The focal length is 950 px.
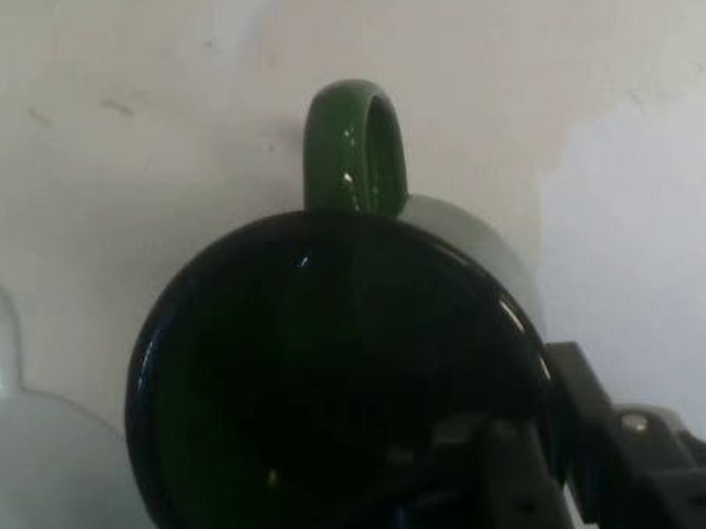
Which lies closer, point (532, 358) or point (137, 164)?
point (532, 358)

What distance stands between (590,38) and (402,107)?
58mm

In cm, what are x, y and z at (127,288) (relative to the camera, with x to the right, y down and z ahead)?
(-7.2, 0.7, 30.4)

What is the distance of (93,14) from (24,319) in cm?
10.0

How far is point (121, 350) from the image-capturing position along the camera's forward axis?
1.005ft

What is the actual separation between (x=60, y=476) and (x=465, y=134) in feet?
0.492

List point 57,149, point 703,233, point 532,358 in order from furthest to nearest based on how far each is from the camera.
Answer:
point 57,149
point 703,233
point 532,358

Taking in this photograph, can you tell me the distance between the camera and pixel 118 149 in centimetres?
30.0

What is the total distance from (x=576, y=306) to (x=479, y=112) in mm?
65

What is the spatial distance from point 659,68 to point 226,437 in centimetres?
16.3

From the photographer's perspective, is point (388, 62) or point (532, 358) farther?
point (388, 62)

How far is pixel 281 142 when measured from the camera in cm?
29.2

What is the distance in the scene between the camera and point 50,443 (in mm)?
273

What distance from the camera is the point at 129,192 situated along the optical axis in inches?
11.85

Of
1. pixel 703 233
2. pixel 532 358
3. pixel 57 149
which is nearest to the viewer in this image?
pixel 532 358

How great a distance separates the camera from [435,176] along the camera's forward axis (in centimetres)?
28.7

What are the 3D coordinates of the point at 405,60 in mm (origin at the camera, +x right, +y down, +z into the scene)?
(16, -62, 284)

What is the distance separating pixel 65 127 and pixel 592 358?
179 mm

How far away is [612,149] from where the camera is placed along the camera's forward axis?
0.278m

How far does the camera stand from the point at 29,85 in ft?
0.992

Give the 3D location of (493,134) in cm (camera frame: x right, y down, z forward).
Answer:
(4.2, -3.9, 28.3)

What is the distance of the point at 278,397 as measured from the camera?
224 millimetres

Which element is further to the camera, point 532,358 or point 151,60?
point 151,60
